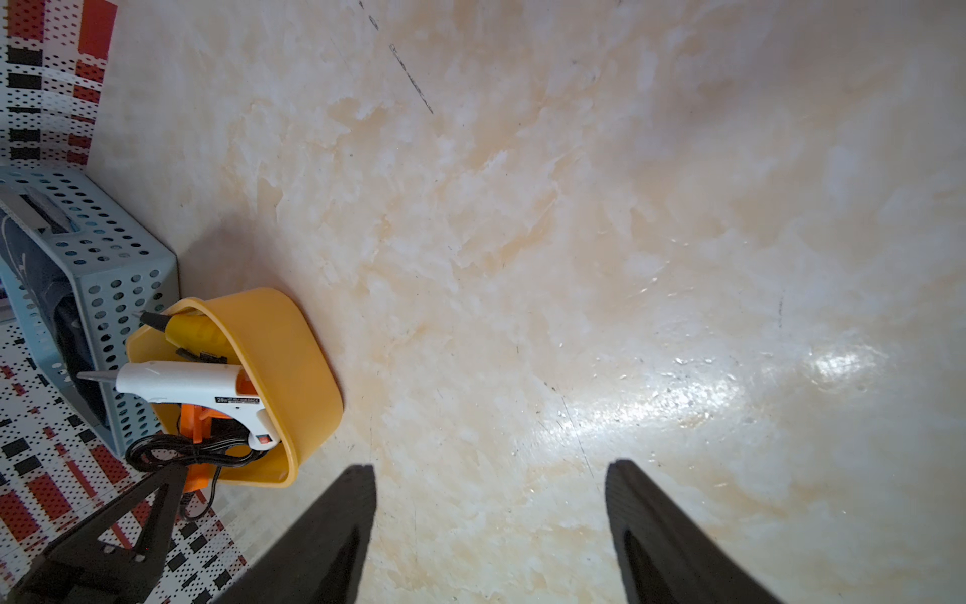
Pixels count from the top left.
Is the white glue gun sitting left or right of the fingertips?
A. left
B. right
A
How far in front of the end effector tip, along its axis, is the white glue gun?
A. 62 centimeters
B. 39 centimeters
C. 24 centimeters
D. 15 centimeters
D
